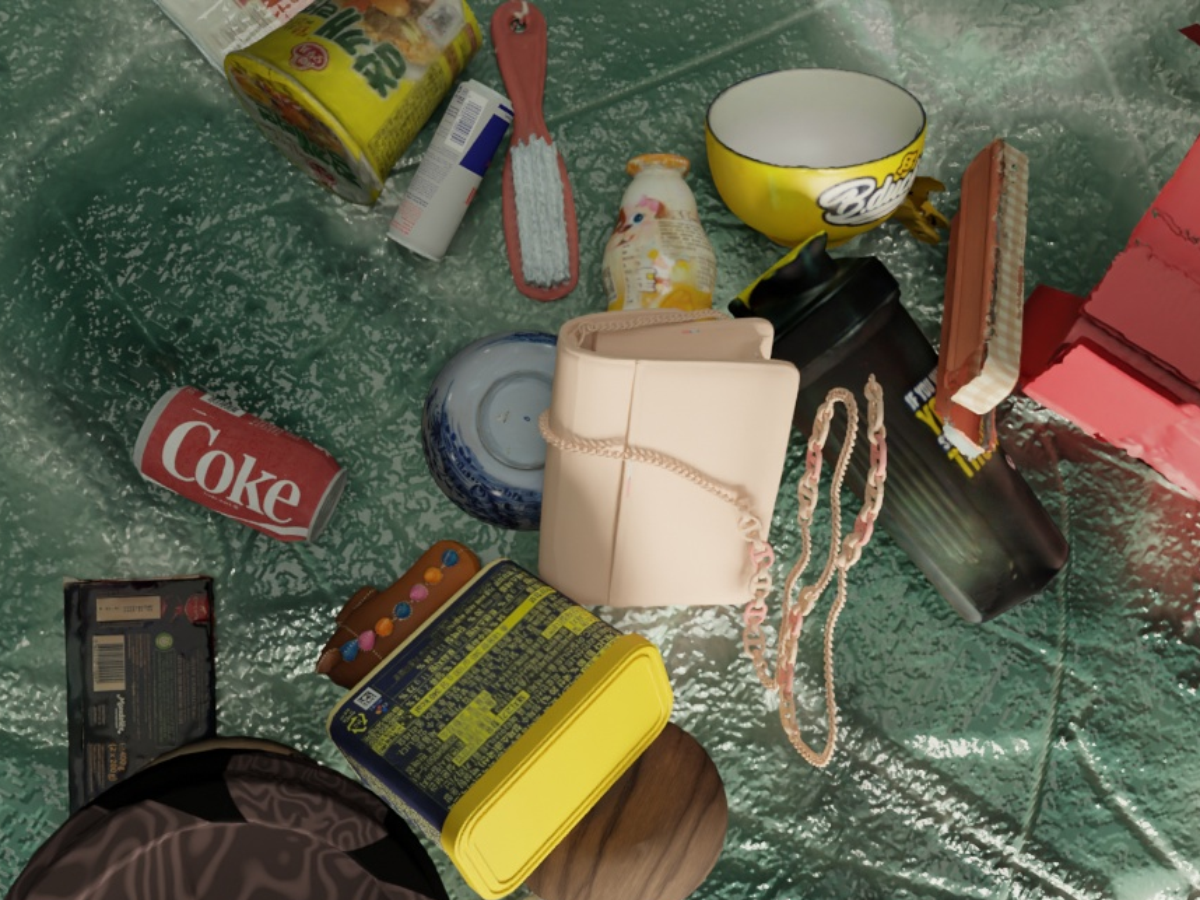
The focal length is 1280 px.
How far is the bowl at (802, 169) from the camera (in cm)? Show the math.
Edge pixels: (706, 148), (924, 148)
True size across the line of sight: about 11.9 cm
Size in the image = 924 - 706 = 218 px
Distance from the camera = focal length * true size / size in the image = 1280 * 11.9 / 218 = 69.9 cm
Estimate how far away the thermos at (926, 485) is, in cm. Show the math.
Edge pixels: (781, 258), (1013, 607)
True size across the line of sight: about 22.6 cm
Size in the image = sqrt((1013 - 781)^2 + (607 - 258)^2) = 419 px
Distance from the camera = focal length * true size / size in the image = 1280 * 22.6 / 419 = 69.0 cm
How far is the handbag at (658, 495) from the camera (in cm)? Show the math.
Edge pixels: (566, 323), (824, 765)
True size across the line of sight: about 23.9 cm
Size in the image = sqrt((824 - 566)^2 + (765 - 323)^2) = 512 px
Distance from the camera = focal length * true size / size in the image = 1280 * 23.9 / 512 = 59.8 cm
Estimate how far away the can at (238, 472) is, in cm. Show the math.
Edge pixels: (144, 422), (333, 510)
True size across the line of sight: about 10.8 cm
Size in the image = sqrt((333 - 144)^2 + (510 - 422)^2) = 208 px
Distance from the camera = focal length * true size / size in the image = 1280 * 10.8 / 208 = 66.5 cm
